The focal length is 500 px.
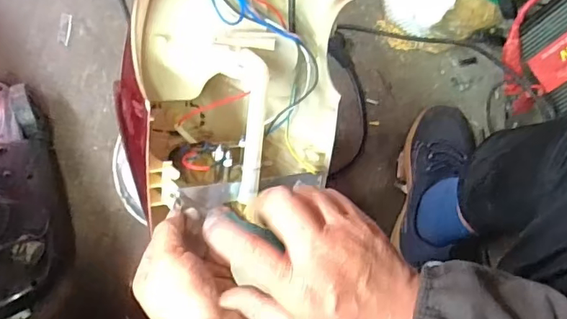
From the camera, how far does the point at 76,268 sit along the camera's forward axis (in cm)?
81.7

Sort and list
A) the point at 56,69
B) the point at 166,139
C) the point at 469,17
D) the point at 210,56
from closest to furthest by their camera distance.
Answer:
the point at 210,56 < the point at 166,139 < the point at 469,17 < the point at 56,69

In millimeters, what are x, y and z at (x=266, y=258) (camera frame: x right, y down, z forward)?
(-10, 60, 304)

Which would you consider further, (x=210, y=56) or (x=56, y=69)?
(x=56, y=69)

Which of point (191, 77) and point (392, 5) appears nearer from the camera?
point (191, 77)

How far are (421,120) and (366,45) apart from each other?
187 millimetres

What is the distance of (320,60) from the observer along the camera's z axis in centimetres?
58.3

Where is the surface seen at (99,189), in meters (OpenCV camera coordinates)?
(-0.317, 0.053, 0.878)

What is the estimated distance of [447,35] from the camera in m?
0.857

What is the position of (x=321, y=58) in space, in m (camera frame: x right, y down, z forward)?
(0.045, -0.116, 0.582)

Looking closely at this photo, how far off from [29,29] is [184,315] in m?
0.771

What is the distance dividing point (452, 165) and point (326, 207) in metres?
0.458

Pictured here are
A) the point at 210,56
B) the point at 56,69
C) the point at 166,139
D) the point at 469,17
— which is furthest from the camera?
the point at 56,69

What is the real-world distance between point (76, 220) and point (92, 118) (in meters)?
0.180

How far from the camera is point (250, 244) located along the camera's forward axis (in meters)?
0.307

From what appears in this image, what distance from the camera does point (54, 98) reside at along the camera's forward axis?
2.960ft

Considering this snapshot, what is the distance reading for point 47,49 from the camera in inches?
36.74

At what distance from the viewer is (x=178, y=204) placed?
48.5 centimetres

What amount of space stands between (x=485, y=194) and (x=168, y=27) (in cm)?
40.0

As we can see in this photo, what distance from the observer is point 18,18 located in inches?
37.74

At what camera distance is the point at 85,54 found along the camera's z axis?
36.68 inches

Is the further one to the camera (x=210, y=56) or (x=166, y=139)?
(x=166, y=139)

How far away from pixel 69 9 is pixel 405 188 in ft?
2.280
